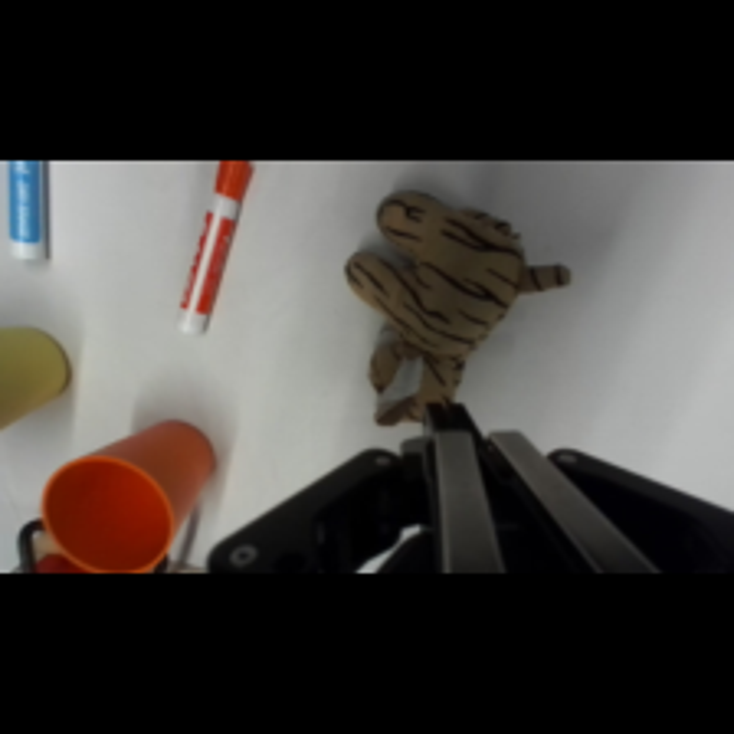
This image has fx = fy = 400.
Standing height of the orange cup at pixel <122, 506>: 7.7 cm
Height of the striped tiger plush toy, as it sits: 6.5 cm
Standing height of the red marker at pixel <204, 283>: 1.6 cm
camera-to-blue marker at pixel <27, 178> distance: 25.4 cm
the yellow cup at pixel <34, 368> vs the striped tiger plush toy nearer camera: the striped tiger plush toy
